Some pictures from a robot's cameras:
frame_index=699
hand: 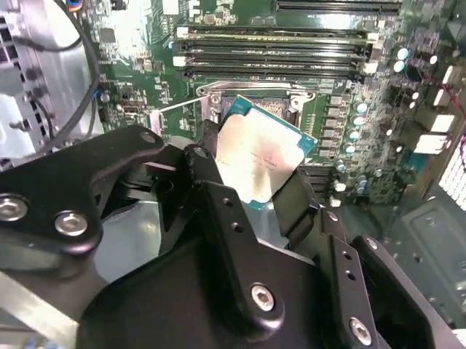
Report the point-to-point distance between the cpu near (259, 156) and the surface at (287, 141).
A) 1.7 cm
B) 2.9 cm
A) 1.7 cm
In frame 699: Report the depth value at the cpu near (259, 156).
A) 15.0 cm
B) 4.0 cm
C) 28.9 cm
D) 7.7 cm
A) 15.0 cm
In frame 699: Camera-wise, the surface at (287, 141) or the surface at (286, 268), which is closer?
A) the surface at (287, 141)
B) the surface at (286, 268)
B) the surface at (286, 268)
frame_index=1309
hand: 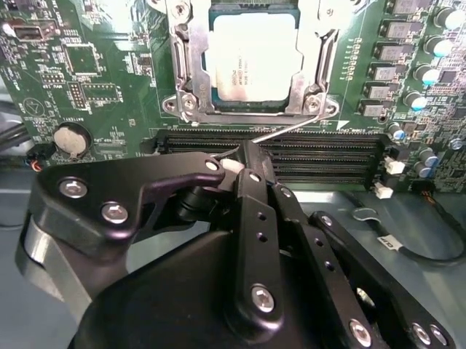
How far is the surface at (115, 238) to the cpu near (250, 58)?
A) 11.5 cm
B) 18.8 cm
A) 11.5 cm
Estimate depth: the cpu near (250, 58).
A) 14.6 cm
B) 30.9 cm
A) 14.6 cm
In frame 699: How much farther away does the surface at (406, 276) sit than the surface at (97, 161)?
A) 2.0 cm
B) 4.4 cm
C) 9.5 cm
A) 2.0 cm
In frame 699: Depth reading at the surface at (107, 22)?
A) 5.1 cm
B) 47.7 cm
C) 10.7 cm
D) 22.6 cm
D) 22.6 cm
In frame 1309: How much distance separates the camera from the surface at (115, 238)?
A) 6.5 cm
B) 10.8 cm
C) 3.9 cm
A) 6.5 cm
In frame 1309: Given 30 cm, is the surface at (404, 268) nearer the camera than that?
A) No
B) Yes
B) Yes
